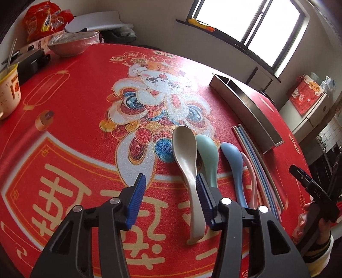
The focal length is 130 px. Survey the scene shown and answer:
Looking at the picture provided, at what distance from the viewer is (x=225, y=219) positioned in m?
0.062

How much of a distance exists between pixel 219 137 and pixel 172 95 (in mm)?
131

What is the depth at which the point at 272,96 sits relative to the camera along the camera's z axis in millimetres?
1440

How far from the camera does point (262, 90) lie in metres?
1.383

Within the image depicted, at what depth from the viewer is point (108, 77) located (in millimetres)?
248

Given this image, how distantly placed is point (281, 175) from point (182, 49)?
4.171 feet

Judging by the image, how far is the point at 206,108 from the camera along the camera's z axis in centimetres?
28.1

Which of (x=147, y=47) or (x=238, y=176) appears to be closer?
(x=238, y=176)

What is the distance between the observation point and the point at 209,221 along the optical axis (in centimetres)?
6.8

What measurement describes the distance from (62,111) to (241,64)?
1.619 m

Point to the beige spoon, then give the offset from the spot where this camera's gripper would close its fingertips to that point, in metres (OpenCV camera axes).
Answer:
(187, 162), offset (0.021, -0.010, 0.031)

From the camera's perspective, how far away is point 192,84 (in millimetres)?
338

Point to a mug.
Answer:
[9, 91]

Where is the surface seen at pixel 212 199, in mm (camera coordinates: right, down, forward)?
(29, 39, 81)

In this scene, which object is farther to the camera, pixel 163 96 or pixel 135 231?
pixel 163 96

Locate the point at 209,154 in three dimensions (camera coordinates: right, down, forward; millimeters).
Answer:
(56, 17, 177)

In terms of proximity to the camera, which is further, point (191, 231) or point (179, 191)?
point (179, 191)

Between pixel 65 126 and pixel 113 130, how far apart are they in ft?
0.256

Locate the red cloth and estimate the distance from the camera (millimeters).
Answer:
(74, 102), 177 millimeters

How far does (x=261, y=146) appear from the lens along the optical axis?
259 millimetres
